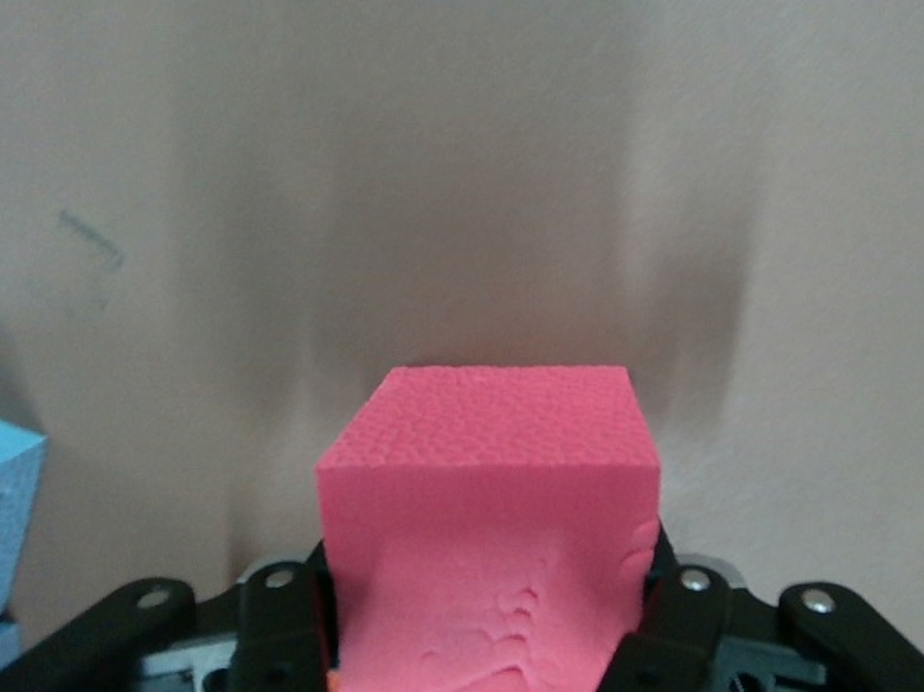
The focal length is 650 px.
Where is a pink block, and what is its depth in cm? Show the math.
Position in the image: (488, 494)
Edges: (323, 529), (657, 529)
Size in pixels = 657 − 323 = 334 px
Real size ≈ 5.8 cm
Distance from the camera = focal length × real size / size in pixels = 650 × 5.8 / 334 = 11.3 cm
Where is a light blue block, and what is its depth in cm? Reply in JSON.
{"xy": [21, 447], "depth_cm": 17.3}
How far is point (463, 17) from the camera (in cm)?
15.5
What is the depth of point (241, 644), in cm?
9.1
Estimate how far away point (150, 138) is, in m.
0.164
